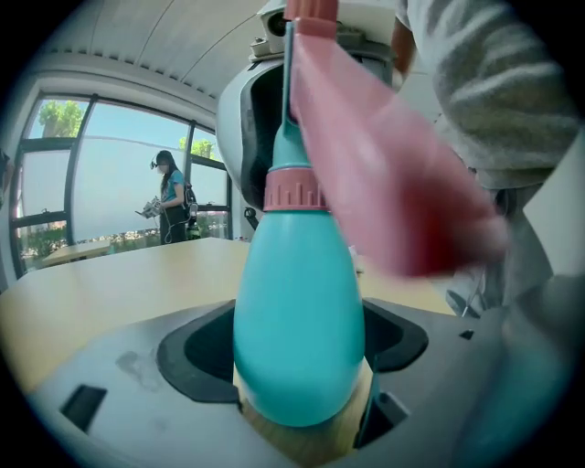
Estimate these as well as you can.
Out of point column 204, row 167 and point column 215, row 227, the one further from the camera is point column 215, row 227.
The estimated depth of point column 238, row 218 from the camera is 2.7 meters.
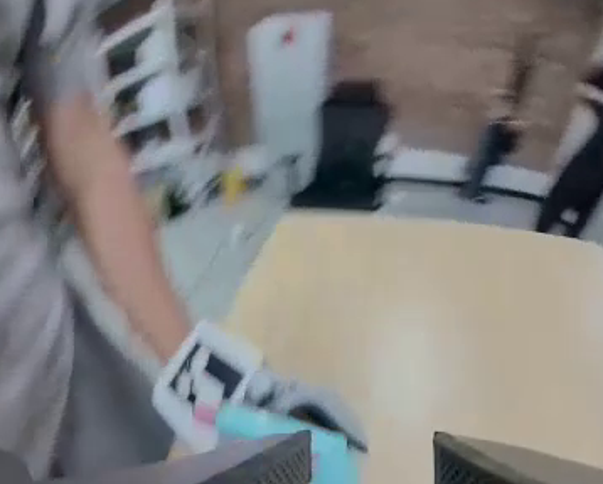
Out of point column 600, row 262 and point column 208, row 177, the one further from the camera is point column 208, row 177.
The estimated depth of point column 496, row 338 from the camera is 0.3 meters.
